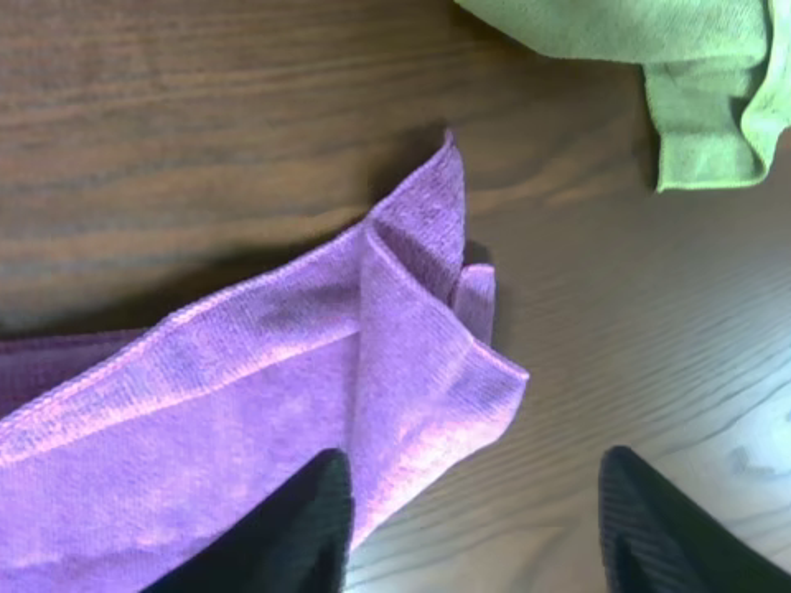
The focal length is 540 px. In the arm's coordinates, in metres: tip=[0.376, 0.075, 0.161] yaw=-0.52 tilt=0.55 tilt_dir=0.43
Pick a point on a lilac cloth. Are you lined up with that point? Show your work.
Lilac cloth: at (332, 354)
Going straight down, the gripper lands at: (356, 378)
Offset right in the picture ~ -0.009 m
Offset up in the picture ~ 0.008 m
Picture right, in the arm's axes = (cos(yaw), sin(yaw)) = (cos(-0.52), sin(-0.52)) = (0.868, -0.497)
Picture up, in the arm's axes = (-sin(yaw), cos(yaw)) = (0.497, 0.868)
Move = offset right * picture right + offset up * picture up = -0.009 * (0.868, -0.497) + 0.008 * (0.497, 0.868) = (-0.004, 0.011) m
New position = tip + move = (0.376, 0.075) + (-0.004, 0.011) = (0.372, 0.086) m
Distance to move = sqrt((-0.004)**2 + 0.011**2) = 0.012 m
Lined up (within 0.02 m)? 0.012 < 0.02, so yes
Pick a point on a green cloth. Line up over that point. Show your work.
Green cloth: at (739, 83)
Going straight down, the gripper lands at: (356, 378)
Offset right in the picture ~ 0.207 m
Offset up in the picture ~ 0.155 m
Picture right, in the arm's axes = (cos(yaw), sin(yaw)) = (cos(-0.52), sin(-0.52)) = (0.868, -0.497)
Picture up, in the arm's axes = (-sin(yaw), cos(yaw)) = (0.497, 0.868)
Move = offset right * picture right + offset up * picture up = 0.207 * (0.868, -0.497) + 0.155 * (0.497, 0.868) = (0.257, 0.032) m
New position = tip + move = (0.376, 0.075) + (0.257, 0.032) = (0.633, 0.107) m
Distance to move = sqrt(0.257**2 + 0.032**2) = 0.259 m
Lined up before the move (within 0.02 m)? 0.259 >= 0.02, so no
